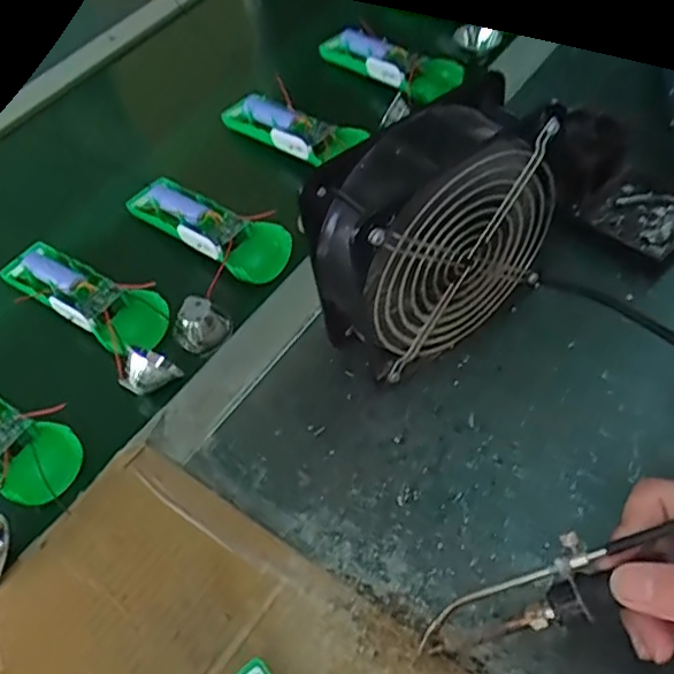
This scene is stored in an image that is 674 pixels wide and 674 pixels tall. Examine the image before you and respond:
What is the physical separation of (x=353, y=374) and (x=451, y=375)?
6.1 centimetres

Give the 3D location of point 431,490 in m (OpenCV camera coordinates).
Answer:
(0.054, 0.087, 0.394)

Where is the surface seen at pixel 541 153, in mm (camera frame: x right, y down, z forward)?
(96, -86, 327)

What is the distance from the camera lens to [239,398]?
0.442 m

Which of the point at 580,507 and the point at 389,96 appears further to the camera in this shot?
the point at 389,96

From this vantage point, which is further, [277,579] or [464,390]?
[464,390]

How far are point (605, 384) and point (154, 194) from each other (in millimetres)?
336

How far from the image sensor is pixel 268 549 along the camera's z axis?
380 mm

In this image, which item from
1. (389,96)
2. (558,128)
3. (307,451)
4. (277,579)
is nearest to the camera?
(558,128)

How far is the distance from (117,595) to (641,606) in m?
0.257

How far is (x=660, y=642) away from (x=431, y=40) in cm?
44.9

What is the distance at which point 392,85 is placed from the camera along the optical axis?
51.4 centimetres

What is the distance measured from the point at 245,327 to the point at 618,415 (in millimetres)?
233

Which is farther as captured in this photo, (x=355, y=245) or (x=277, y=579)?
(x=277, y=579)

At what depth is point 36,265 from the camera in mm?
491

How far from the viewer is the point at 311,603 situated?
0.361 m

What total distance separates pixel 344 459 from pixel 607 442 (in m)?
0.149

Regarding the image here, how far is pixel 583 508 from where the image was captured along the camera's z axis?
14.77 inches

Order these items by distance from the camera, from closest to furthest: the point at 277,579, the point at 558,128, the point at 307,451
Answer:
the point at 558,128 < the point at 277,579 < the point at 307,451

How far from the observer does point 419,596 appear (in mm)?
361

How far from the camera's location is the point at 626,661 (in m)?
0.329

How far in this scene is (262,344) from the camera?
45.2cm

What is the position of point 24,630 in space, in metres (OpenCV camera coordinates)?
(-0.163, 0.153, 0.364)
